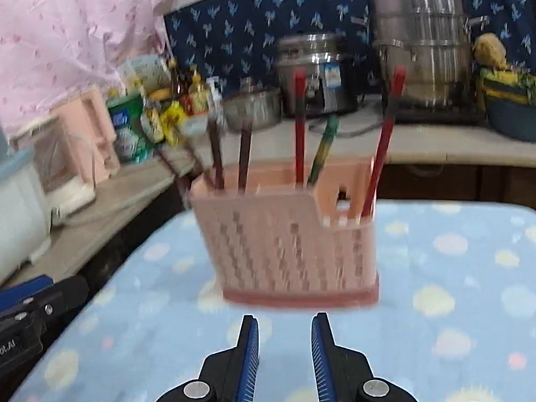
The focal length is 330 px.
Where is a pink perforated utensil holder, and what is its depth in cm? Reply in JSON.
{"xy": [283, 245], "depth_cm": 32.8}
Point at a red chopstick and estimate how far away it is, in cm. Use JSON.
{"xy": [399, 76], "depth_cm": 20.1}
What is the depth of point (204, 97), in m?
1.085
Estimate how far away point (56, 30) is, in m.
0.641
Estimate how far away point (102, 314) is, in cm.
42.1
